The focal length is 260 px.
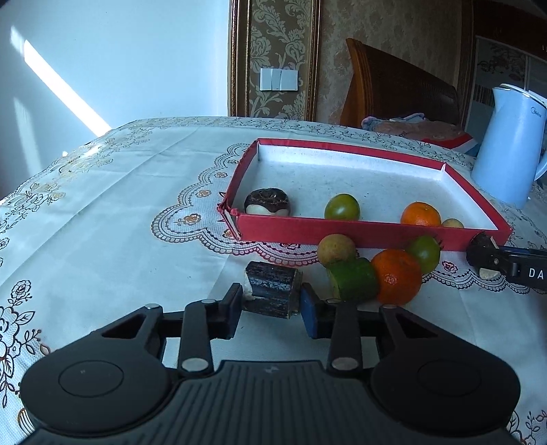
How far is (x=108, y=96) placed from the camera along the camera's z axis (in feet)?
2.103

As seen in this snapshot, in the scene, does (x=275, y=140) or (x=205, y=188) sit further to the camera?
(x=275, y=140)

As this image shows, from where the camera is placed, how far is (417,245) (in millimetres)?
188

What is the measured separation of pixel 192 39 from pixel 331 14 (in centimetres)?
68.0

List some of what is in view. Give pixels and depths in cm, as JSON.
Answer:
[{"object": "dark round slice", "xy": [267, 202], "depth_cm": 22.9}, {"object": "green fruit", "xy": [425, 252], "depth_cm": 18.2}, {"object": "red tray", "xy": [342, 231], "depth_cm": 20.5}, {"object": "small tan fruit", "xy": [452, 223], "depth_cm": 21.4}, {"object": "embroidered tablecloth", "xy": [103, 212], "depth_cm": 24.9}]

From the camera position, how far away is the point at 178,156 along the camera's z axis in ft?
1.269

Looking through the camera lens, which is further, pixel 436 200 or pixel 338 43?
pixel 338 43

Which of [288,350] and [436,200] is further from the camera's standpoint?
[436,200]

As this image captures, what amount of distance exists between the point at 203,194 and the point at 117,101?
2.280ft

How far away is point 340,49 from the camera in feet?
3.263

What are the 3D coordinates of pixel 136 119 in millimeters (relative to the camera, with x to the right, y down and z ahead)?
(-463, -375, 743)

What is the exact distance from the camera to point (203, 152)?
1.309 feet

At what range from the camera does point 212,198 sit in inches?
11.01

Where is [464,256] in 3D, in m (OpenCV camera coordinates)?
(0.205, 0.031, 0.212)

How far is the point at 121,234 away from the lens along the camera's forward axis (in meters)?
0.220

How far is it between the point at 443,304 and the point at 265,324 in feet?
0.474

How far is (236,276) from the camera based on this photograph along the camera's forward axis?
0.188 metres

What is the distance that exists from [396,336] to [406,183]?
1.077 feet
